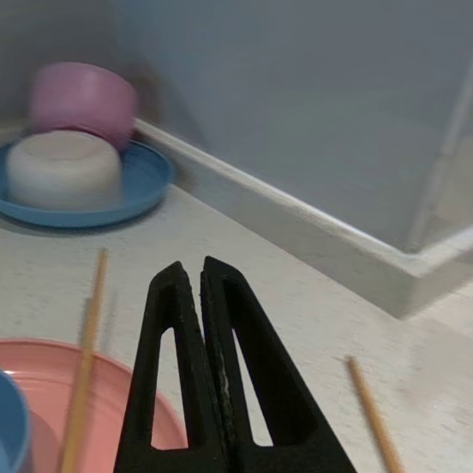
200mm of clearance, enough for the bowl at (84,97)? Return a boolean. true
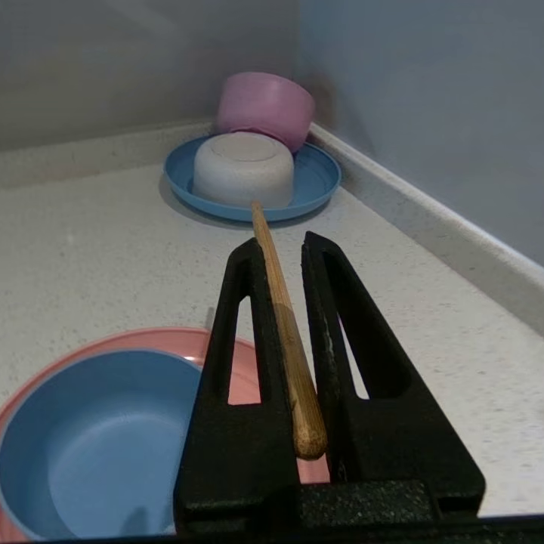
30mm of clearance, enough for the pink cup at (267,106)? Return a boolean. false
